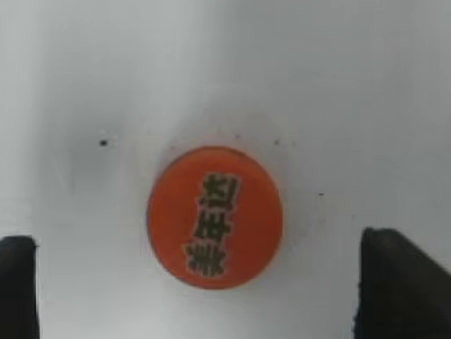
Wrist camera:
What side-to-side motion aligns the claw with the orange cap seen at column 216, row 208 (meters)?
0.004 m to the right.
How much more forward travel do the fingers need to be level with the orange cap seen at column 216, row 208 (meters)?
The orange cap seen at column 216, row 208: 0.011 m.
